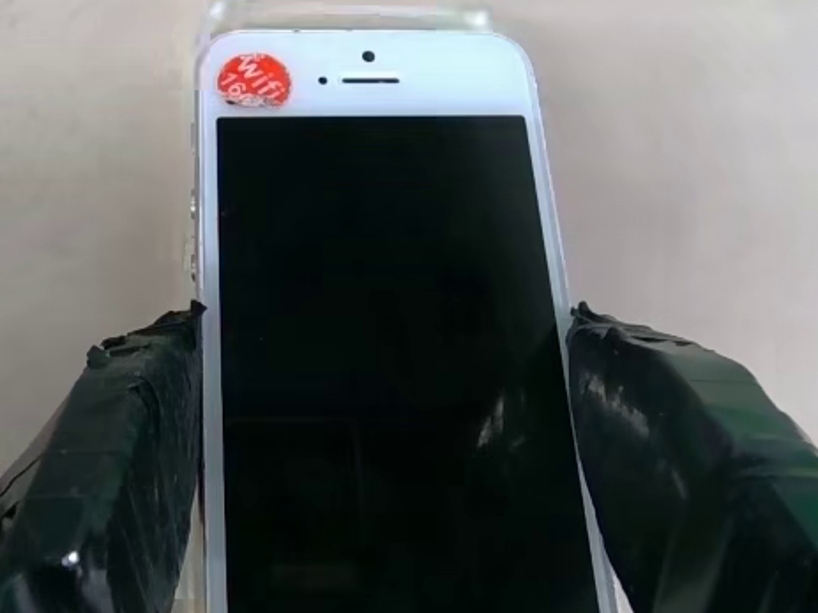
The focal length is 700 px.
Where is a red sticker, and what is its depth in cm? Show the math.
Position in the image: (253, 78)
Edge pixels: (216, 80), (290, 80)
Span in pixels = 290 - 216 = 74 px
True span ≈ 1.2 cm
Depth = focal length * true span / span in pixels = 700 * 1.2 / 74 = 11.4 cm
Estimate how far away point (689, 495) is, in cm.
6.6
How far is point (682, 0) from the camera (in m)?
0.138
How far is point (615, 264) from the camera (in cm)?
12.3
